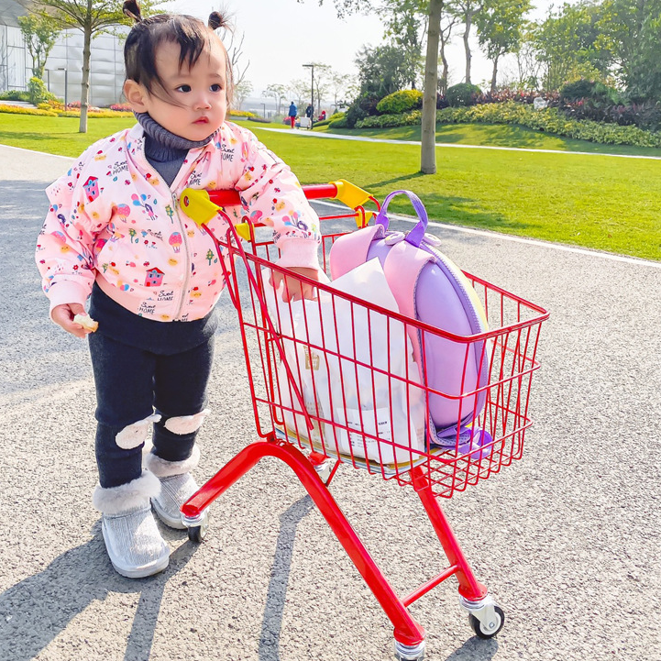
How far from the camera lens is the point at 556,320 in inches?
180

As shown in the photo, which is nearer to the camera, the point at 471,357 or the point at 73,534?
the point at 471,357

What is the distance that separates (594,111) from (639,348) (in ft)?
74.5

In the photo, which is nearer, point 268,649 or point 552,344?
point 268,649

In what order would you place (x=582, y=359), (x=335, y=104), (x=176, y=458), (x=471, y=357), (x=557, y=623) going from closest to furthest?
(x=471, y=357)
(x=557, y=623)
(x=176, y=458)
(x=582, y=359)
(x=335, y=104)

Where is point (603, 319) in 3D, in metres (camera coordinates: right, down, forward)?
(1.74, -0.07, 4.61)

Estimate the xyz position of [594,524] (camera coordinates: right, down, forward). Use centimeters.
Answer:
(90, 66, 248)

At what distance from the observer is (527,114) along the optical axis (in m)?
25.2

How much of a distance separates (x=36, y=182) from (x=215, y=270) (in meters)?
8.74

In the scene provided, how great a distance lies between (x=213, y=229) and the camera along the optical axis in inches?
80.3

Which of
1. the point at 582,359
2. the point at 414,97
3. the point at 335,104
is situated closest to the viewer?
the point at 582,359

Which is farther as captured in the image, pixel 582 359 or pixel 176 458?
pixel 582 359

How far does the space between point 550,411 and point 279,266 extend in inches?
81.0

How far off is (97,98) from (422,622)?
4746 cm

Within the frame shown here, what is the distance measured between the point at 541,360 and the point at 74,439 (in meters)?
2.40

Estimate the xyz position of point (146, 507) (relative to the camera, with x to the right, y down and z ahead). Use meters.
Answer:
(-0.58, 0.56, 2.27)

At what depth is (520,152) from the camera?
18803 millimetres

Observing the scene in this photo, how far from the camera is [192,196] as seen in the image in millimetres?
1793

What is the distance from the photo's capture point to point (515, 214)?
859 centimetres

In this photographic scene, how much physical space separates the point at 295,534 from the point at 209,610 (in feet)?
1.44

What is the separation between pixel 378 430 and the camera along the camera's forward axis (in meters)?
1.70

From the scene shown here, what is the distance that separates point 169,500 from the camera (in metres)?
2.42

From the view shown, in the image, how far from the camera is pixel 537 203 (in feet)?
31.7
